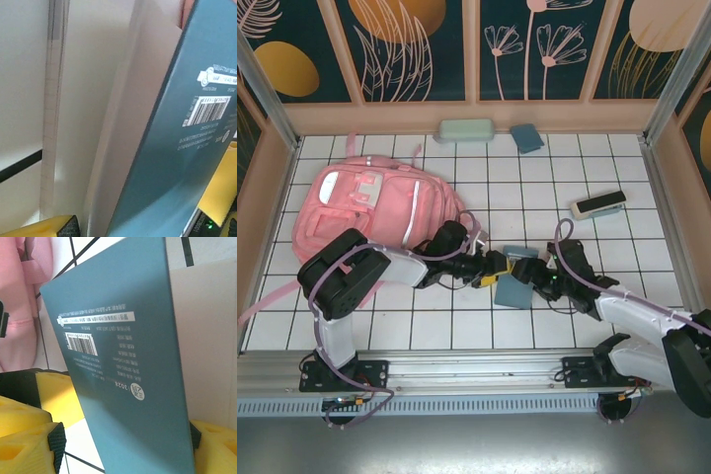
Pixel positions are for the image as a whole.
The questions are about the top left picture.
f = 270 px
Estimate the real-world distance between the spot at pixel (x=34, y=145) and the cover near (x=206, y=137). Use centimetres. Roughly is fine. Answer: Approximately 6cm.
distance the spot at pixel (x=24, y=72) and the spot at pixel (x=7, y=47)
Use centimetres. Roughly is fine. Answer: It's about 1cm.
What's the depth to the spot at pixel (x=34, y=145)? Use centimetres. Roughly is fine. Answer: Estimated at 10cm.
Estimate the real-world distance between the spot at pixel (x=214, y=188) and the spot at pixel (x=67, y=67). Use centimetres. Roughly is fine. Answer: Straight line: 11cm.
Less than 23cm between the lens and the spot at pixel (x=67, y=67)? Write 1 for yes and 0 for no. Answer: 1
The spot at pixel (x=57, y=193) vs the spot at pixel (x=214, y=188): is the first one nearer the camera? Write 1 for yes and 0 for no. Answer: 1
